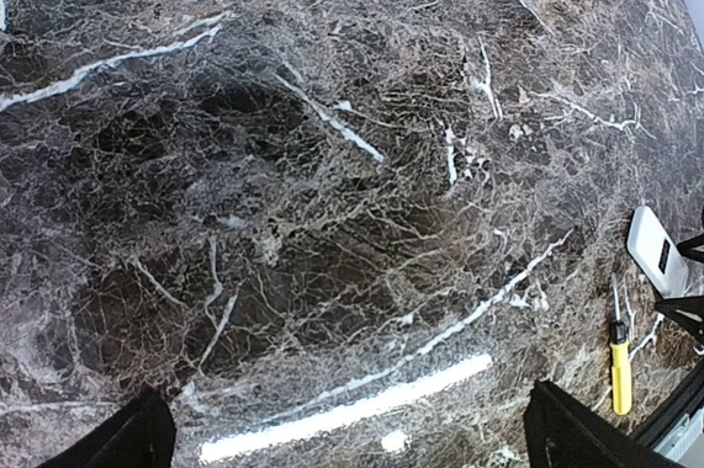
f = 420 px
(1) In a coordinate system for this image where y increases upward, would the screwdriver at (620, 362) get a lower y value than the dark label at (665, 251)?
Solution: yes
(2) In OpenGL-style texture coordinates with v = 0 at the bottom of the image, which has the smaller v, the dark label at (665, 251) or the screwdriver at (620, 362)?
Solution: the screwdriver
(3) Which side should I shove the dark label at (665, 251) from, left or right, so it slides out of the frame across the more distant side edge?
Solution: right
(4) If someone looks at a mirrored copy of this photo, which side, left or right, should they search for the screwdriver at (620, 362)?
Solution: left
